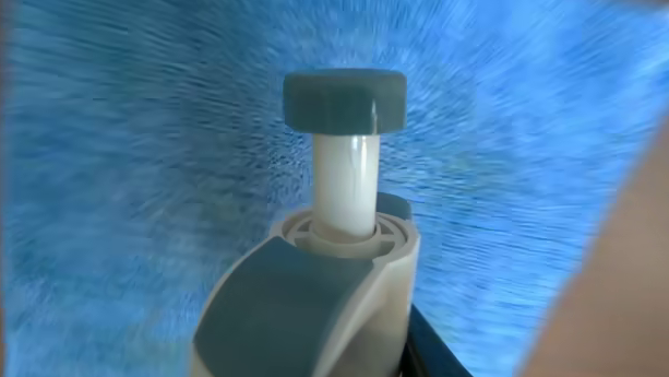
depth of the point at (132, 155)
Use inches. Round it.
I'd say 6 inches.
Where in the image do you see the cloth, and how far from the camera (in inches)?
(130, 157), 6 inches
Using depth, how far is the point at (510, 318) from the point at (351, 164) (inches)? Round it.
Straight line: 8 inches.
